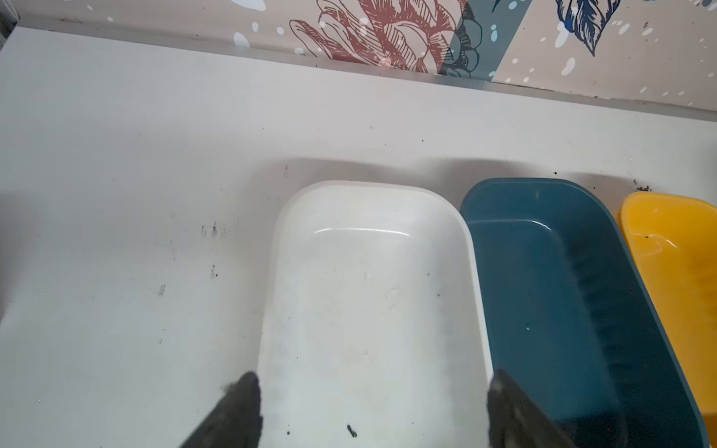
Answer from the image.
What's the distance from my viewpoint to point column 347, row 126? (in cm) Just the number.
38.7
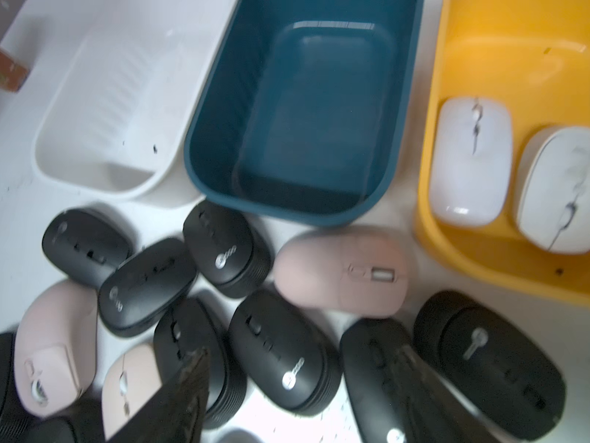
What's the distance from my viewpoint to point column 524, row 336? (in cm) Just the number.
16.2
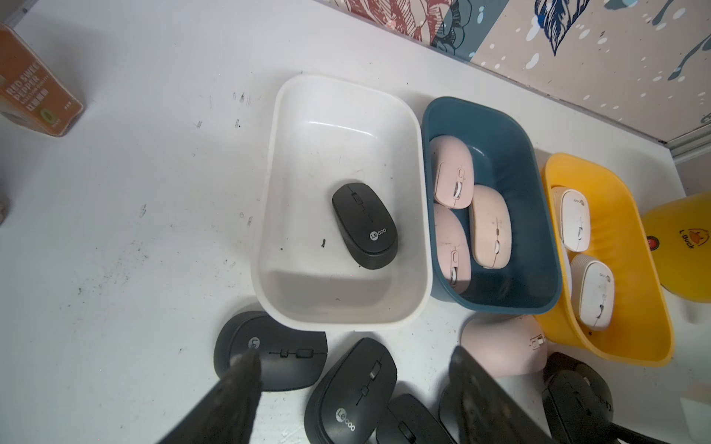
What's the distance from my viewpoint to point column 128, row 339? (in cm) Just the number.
21.3
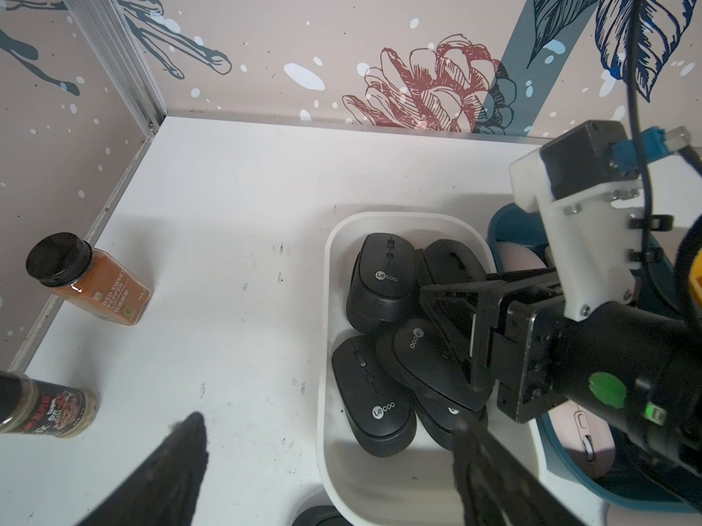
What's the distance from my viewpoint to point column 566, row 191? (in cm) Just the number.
16.2
